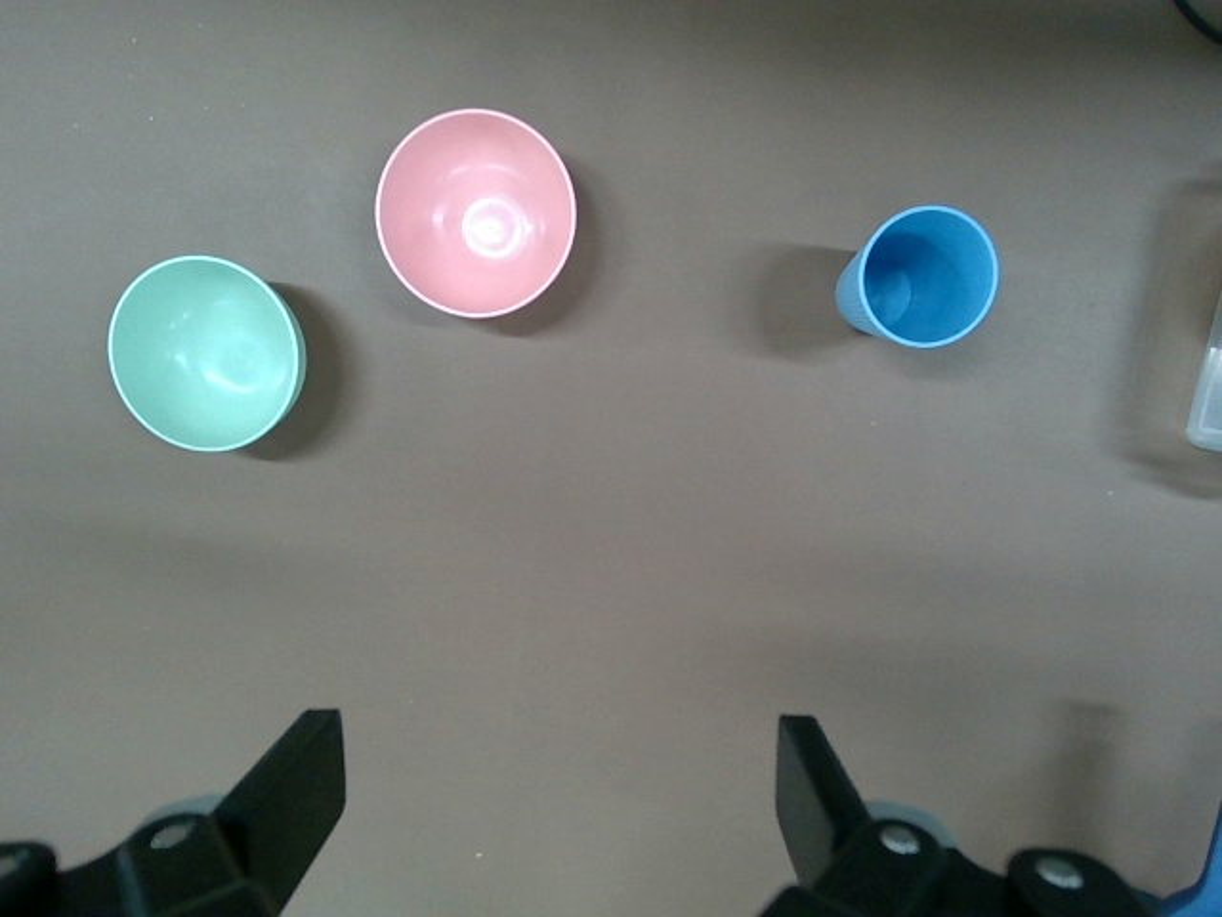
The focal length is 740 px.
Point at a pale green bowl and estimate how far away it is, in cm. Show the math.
Location: (205, 342)
Opposite edges: (138, 419), (270, 286)
Apparent size = sqrt((270 - 138)**2 + (419 - 286)**2) = 187 px
Real size ~ 13.2 cm
Depth = focal length * real size / apparent size = 740 * 13.2 / 187 = 52.2 cm
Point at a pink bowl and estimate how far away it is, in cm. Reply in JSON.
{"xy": [478, 205], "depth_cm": 52.4}
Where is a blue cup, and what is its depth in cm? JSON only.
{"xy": [919, 287], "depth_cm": 51.7}
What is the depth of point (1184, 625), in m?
0.55
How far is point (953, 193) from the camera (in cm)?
52.0
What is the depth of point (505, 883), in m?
0.60
